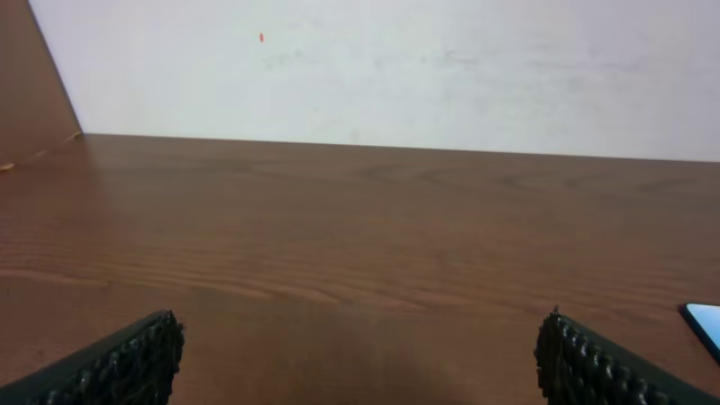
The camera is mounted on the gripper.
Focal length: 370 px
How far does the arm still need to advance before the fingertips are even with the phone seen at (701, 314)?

~162 mm

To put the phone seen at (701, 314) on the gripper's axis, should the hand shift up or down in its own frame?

down

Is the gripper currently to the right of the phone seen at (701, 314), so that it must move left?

no

